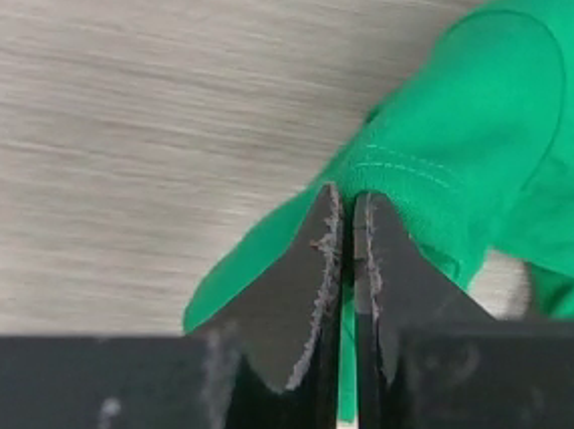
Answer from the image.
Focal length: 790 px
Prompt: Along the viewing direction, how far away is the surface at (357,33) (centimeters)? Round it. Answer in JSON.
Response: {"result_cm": 38}

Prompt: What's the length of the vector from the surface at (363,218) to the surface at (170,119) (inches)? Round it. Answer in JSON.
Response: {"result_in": 10}

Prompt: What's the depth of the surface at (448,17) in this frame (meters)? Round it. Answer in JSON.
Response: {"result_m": 0.39}

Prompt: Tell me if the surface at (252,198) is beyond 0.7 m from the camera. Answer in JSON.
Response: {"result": false}

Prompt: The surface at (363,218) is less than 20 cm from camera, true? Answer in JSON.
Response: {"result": true}

